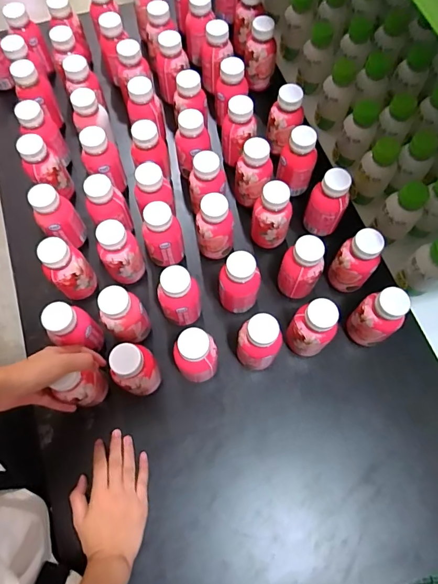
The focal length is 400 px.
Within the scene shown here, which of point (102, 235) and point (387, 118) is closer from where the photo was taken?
point (102, 235)

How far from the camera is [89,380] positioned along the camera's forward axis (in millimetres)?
512

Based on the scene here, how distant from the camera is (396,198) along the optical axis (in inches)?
24.93

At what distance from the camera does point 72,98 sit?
65.5 cm

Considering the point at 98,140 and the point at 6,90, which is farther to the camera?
the point at 6,90

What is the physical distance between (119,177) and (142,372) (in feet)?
1.160

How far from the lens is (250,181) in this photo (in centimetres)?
65.2

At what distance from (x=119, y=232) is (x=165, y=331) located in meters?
0.161

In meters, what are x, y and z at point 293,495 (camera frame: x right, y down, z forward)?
(0.103, 0.281, 0.559)

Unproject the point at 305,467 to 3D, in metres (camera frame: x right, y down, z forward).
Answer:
(0.122, 0.248, 0.571)

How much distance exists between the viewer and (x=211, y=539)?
53.6cm

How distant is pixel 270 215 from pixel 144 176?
19.5cm

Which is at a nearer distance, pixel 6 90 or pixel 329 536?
pixel 329 536

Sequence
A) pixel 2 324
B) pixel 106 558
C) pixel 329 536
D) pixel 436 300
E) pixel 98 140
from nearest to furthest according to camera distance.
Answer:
pixel 106 558 → pixel 329 536 → pixel 98 140 → pixel 436 300 → pixel 2 324

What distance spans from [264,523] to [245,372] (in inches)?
8.02

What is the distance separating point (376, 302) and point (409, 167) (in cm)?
29.1

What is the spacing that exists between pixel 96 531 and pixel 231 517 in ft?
0.574

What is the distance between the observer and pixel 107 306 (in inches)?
20.71

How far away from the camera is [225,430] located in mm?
588

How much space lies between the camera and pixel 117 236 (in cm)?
56.4

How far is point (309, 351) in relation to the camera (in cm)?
59.0

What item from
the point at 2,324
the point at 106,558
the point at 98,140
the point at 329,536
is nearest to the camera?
the point at 106,558

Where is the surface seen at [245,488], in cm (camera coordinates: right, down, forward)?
(3.7, 27.3, 56.1)
